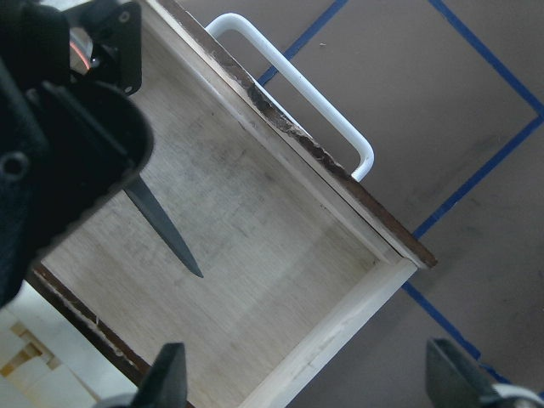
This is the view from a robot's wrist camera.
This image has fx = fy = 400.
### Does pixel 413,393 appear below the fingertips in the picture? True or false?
True

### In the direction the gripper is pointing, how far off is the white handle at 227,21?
0.155 m

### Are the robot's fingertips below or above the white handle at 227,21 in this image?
Below

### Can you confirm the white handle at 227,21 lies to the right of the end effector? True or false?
False

